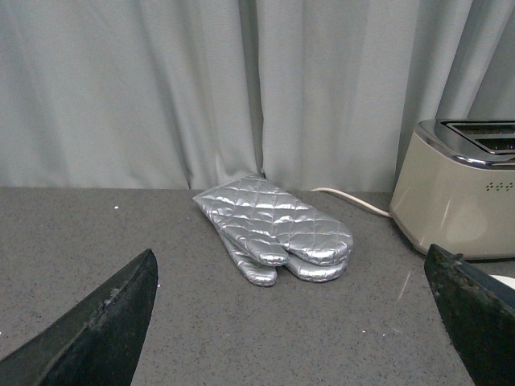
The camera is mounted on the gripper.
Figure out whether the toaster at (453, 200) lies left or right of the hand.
right
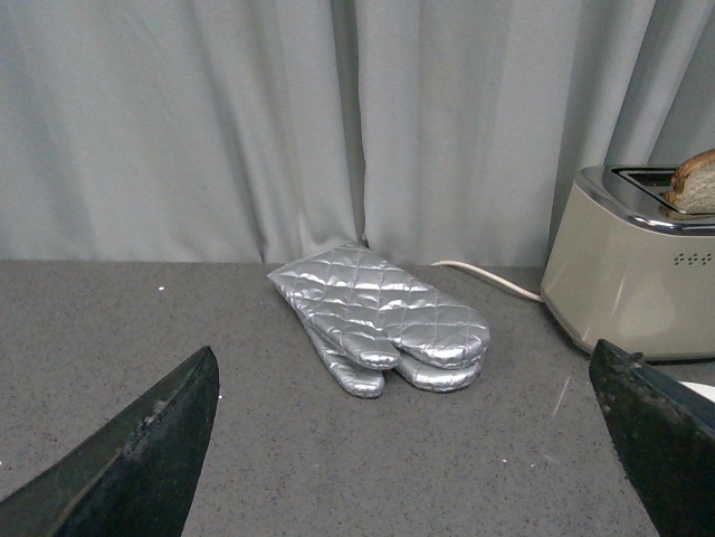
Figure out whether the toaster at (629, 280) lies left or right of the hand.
right
